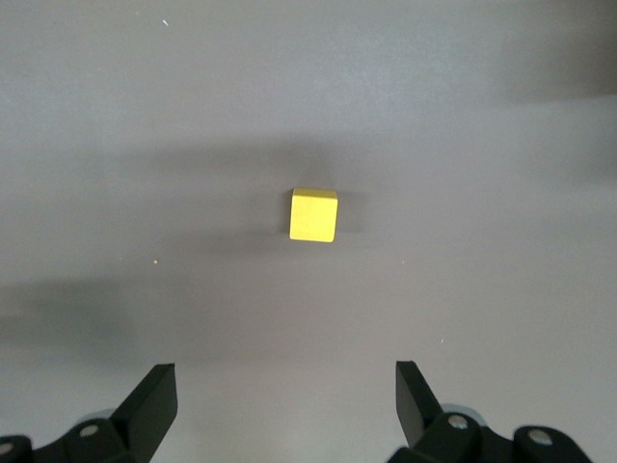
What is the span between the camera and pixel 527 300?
488 mm

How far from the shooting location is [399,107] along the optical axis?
16.50 inches

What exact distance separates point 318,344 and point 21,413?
1.522 feet

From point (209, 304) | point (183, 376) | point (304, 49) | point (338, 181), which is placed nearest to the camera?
point (304, 49)

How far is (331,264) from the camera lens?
47.8cm

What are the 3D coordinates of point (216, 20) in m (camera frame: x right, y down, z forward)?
(-0.101, -0.227, 0.395)

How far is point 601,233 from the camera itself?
1.507ft

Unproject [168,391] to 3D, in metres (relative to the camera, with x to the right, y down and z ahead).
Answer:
(-0.055, 0.061, 0.143)

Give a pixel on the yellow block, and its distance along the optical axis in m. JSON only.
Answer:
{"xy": [314, 215], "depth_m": 0.413}

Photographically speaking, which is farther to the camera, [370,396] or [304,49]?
[370,396]

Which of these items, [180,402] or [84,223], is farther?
[180,402]

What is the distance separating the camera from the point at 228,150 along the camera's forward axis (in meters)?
0.44

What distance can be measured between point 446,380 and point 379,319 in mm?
141

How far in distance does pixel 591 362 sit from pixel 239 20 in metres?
0.63

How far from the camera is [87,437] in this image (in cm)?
10.0

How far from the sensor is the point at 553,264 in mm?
473

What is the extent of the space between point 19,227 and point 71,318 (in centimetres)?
13.8

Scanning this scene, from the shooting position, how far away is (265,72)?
16.15 inches
